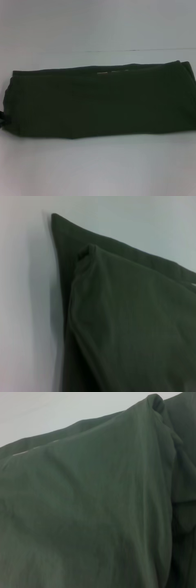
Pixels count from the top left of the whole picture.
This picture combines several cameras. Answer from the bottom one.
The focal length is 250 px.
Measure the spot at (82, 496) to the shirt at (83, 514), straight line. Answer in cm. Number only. 2.3
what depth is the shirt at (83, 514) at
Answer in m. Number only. 0.293
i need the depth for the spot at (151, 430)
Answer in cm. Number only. 28.6
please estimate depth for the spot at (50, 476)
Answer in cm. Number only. 34.6
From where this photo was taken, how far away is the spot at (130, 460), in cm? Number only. 29.2
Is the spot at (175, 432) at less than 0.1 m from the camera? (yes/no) no
